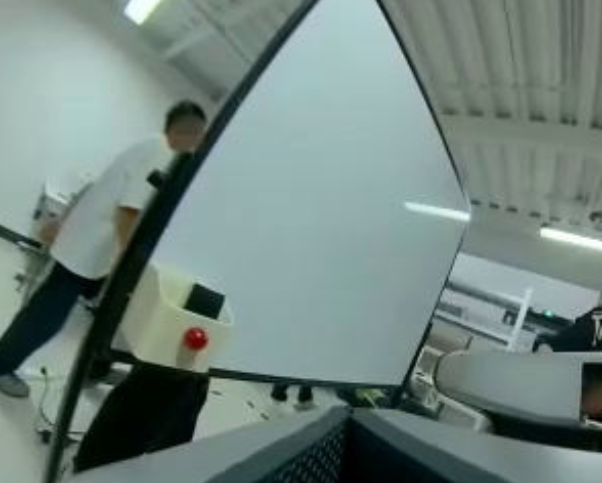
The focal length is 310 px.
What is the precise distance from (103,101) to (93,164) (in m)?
0.72

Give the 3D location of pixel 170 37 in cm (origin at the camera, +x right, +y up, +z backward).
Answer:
(-164.6, 245.5, -335.6)

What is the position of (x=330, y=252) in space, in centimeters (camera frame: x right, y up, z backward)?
(6.9, -2.6, -72.1)

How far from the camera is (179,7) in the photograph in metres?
2.79

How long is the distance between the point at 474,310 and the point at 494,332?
39.8 centimetres

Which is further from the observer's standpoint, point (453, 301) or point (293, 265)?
point (453, 301)

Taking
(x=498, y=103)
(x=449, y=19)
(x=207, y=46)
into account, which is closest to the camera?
(x=449, y=19)

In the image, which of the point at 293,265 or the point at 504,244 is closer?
the point at 293,265

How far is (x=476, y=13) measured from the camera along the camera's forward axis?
1.50 m

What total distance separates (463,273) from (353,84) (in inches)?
145.72

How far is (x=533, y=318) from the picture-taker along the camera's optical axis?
3067 millimetres

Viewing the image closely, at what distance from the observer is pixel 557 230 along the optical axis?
2422 mm

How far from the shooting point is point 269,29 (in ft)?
8.62

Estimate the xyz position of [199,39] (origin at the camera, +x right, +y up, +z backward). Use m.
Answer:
(-1.127, 2.120, -2.969)

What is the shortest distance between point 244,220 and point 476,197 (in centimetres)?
385.6

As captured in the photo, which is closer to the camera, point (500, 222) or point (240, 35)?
point (240, 35)

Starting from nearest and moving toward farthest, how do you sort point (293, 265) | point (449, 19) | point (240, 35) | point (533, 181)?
point (293, 265), point (449, 19), point (533, 181), point (240, 35)

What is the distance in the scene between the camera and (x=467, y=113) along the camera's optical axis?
2.42 m

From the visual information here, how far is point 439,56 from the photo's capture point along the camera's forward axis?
2.01 meters

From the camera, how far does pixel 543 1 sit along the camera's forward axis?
1.15 meters

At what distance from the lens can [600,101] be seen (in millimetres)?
1429

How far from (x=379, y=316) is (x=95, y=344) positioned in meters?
0.79

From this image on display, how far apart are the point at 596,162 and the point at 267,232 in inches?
113.36
